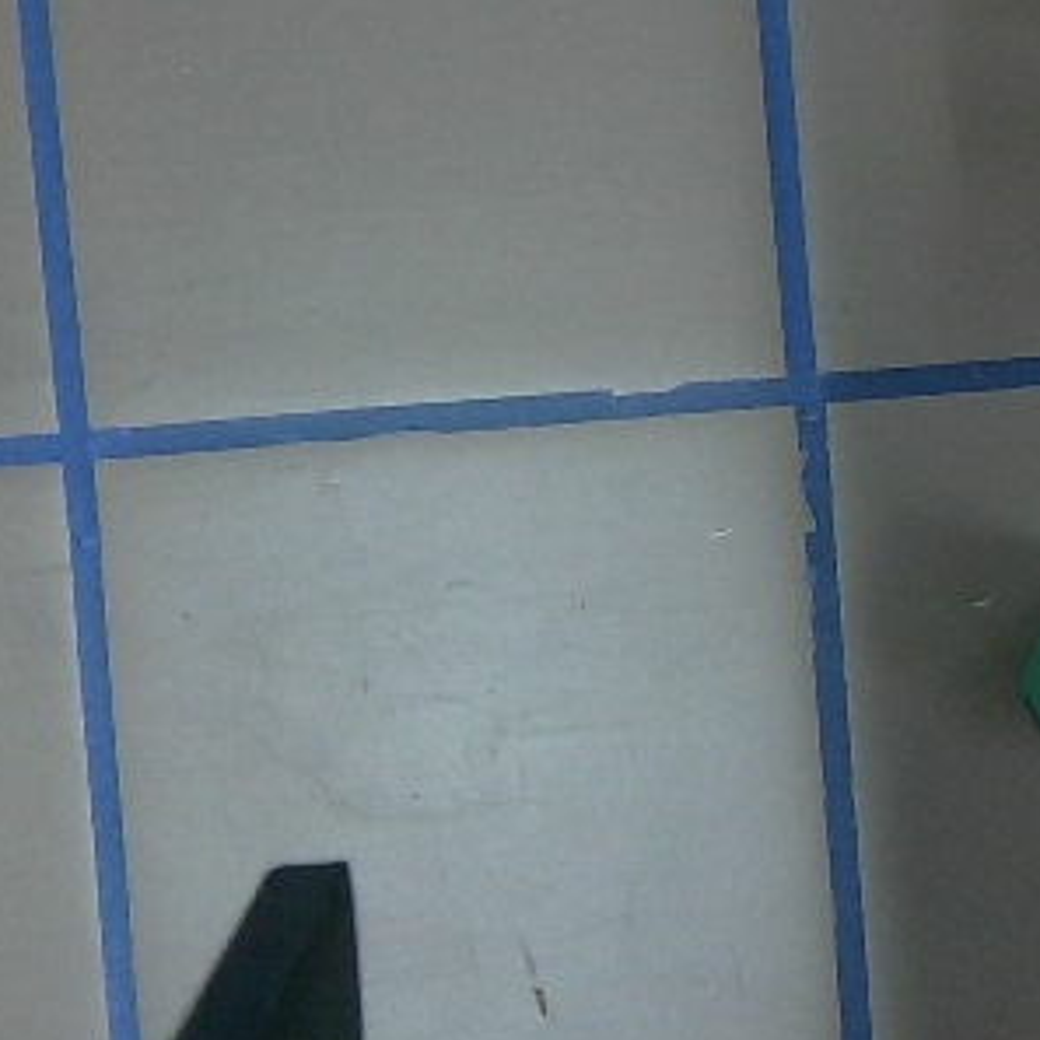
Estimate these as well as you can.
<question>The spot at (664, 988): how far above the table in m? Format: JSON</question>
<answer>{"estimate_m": 0.000}</answer>
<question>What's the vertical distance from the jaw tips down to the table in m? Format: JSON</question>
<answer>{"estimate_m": 0.366}</answer>
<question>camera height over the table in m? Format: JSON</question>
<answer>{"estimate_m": 0.525}</answer>
